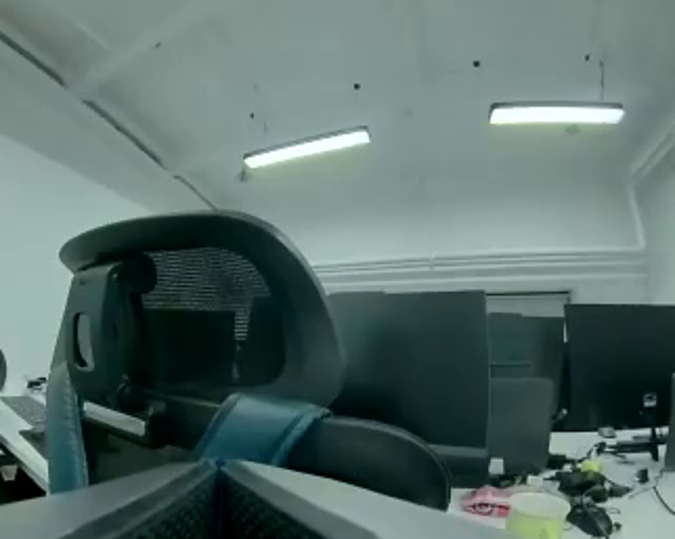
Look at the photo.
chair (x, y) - column 200, row 330
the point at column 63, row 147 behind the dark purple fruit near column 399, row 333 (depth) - not in the image
